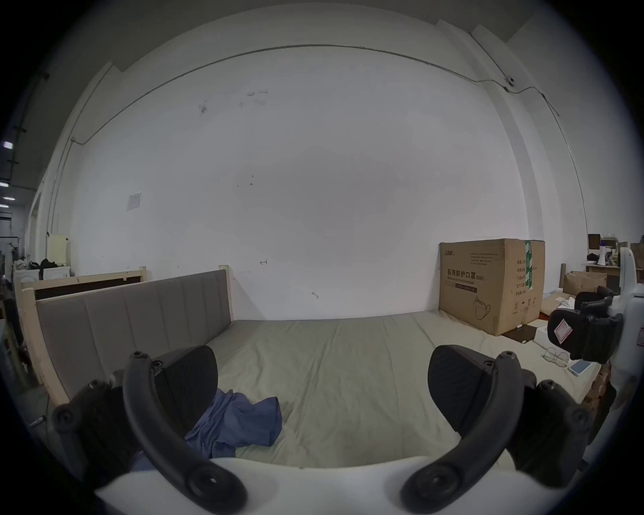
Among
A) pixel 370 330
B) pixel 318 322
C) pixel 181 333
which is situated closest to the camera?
pixel 181 333

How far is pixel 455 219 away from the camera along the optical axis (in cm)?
123.5

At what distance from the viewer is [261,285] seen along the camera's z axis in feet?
4.017

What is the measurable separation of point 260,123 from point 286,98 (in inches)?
13.07

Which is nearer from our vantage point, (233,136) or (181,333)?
(181,333)

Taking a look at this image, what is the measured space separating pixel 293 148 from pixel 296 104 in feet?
1.487

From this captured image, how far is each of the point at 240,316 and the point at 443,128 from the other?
2.275m

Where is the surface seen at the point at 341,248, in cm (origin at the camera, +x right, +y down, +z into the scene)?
(12.3, -6.1, 123.2)

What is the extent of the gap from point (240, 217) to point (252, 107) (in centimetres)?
97.6

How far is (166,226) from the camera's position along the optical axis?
1201 mm

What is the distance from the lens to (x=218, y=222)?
121.0 centimetres

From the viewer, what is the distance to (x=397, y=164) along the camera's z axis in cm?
121.8

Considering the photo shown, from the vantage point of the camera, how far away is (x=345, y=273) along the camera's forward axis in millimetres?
1236

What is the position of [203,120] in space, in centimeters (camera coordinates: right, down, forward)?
(-105.2, -122.8, 118.2)

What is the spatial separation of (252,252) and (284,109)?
115.0 cm

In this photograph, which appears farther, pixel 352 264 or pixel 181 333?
pixel 352 264

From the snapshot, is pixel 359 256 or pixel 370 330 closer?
pixel 370 330

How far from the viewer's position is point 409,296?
1252 mm

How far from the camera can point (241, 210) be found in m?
1.211

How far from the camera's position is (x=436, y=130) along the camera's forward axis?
120.7 centimetres

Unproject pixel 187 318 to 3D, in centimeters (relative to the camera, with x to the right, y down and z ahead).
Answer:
(-60.6, 27.2, 69.3)

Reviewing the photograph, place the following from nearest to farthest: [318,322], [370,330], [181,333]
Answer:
[181,333]
[370,330]
[318,322]

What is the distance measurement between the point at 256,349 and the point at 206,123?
5.891 ft
